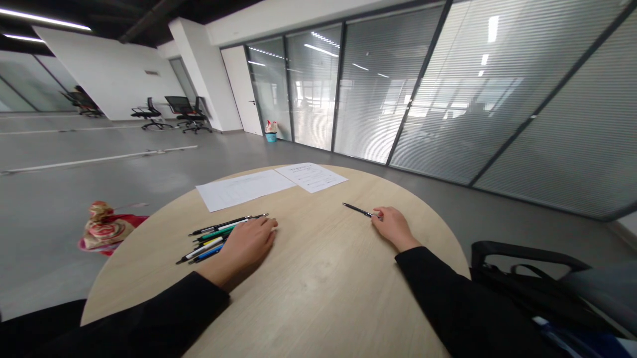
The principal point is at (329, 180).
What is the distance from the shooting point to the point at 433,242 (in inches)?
16.44

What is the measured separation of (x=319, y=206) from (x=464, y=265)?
0.404 m

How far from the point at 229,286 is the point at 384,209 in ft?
1.310

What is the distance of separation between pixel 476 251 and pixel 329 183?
2.141ft

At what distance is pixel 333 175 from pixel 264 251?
493 millimetres

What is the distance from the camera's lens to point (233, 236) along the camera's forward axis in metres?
0.326

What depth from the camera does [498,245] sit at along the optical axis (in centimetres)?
58.2

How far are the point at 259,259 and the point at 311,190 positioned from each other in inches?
13.47

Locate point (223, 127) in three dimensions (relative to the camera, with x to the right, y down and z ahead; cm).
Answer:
(-328.6, -216.8, 493.3)

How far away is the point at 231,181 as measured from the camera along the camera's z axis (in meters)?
0.627

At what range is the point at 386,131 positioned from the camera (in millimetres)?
4622

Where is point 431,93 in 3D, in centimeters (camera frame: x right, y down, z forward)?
(434.3, -489.8, 681.4)

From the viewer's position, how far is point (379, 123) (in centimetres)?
532.4

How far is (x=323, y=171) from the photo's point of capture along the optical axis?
77.5 cm

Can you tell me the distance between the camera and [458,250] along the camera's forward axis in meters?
0.399

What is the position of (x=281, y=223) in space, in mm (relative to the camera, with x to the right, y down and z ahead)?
(-140, 166, 456)

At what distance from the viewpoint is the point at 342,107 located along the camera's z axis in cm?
271.3
